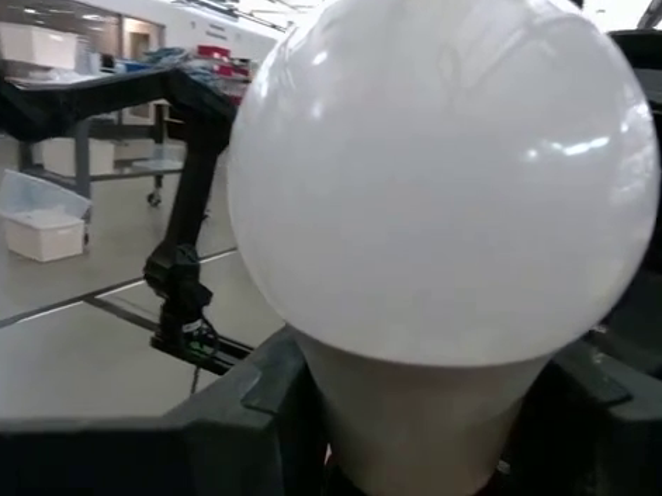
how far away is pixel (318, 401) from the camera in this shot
That's 8.1 centimetres.
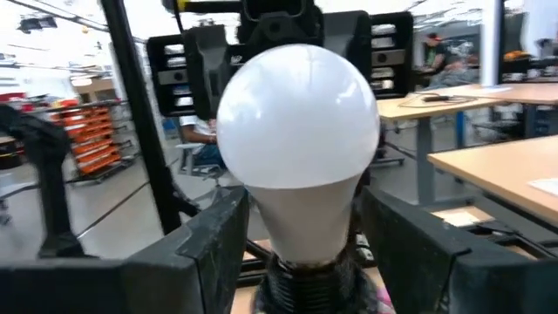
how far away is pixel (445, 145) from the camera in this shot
That's 312.0 centimetres.
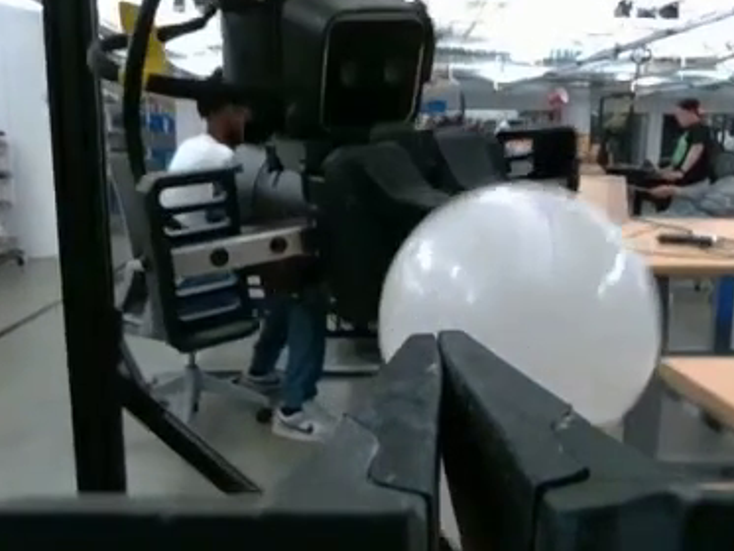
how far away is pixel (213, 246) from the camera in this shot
That's 19.6 centimetres.
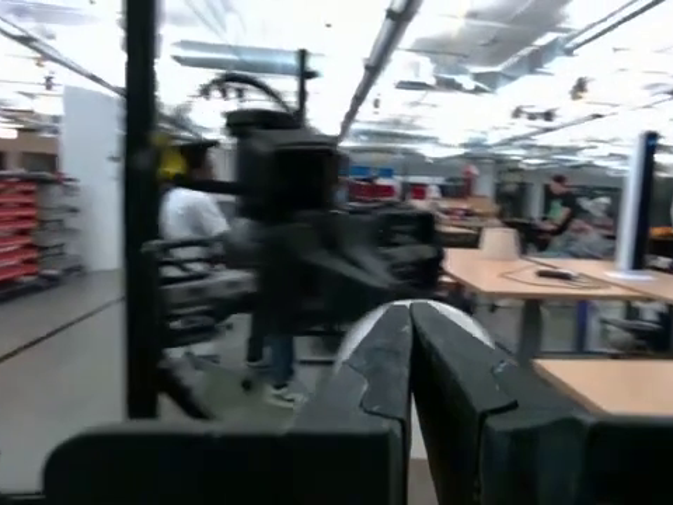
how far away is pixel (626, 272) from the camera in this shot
That's 258.4 centimetres.
